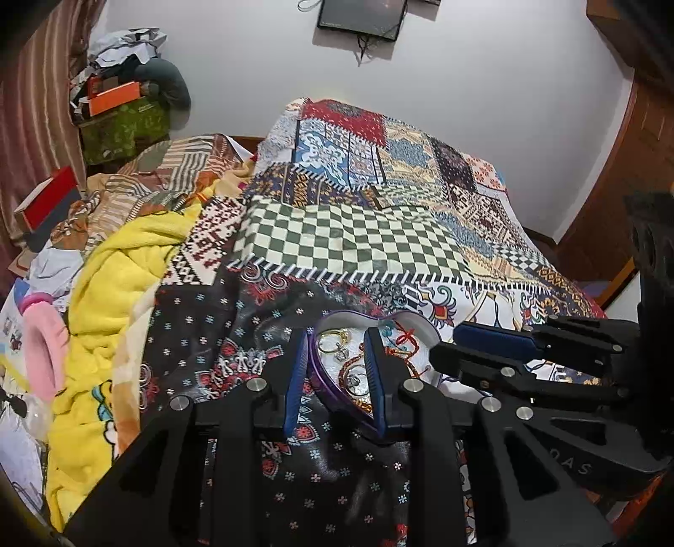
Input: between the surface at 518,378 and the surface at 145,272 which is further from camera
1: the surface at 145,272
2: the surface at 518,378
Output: 1
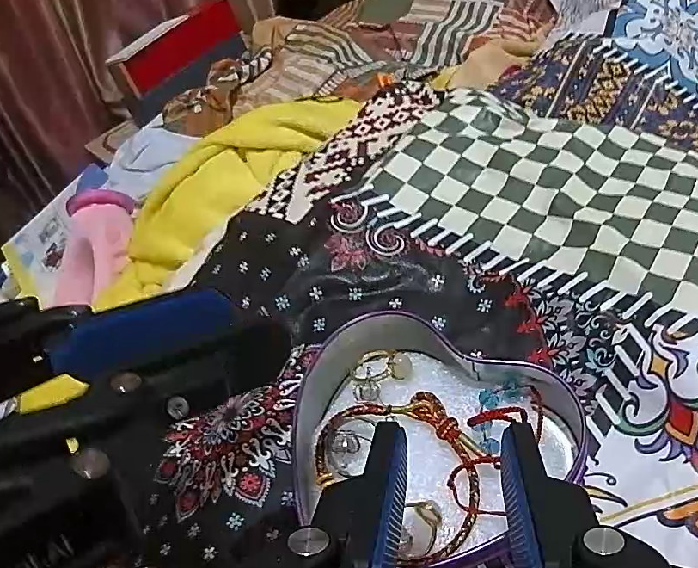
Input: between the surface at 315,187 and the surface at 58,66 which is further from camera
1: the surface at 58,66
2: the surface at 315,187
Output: 1
